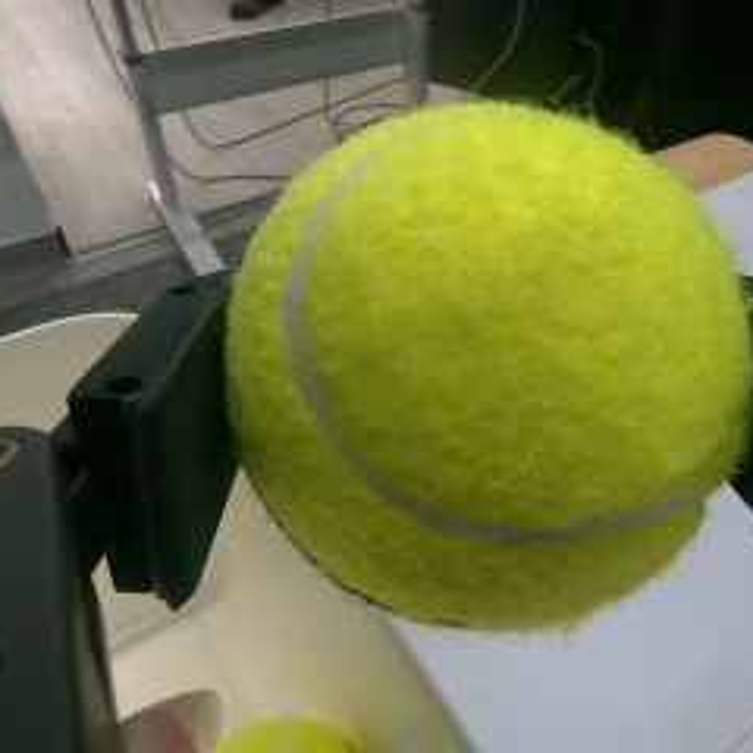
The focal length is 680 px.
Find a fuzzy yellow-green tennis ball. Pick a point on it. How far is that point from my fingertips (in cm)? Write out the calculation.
Where the fingertips would meet: at (459, 346), depth ~ 10.8 cm
Fuzzy yellow-green tennis ball: at (491, 346), depth ~ 7.7 cm
Forward = object depth - fingertip depth = 7.7 - 10.8 = -3.1 cm
Right of the fingertips ~ 0.2 cm
Down from the fingertips ~ 0.1 cm
Total distance = sqrt(forward**2 + right**2 + down**2) = sqrt((-3.1)**2 + 0.2**2 + 0.1**2) = 3.1 cm
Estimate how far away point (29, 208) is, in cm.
160.3
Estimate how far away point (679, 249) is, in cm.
8.3
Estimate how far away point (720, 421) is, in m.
0.09
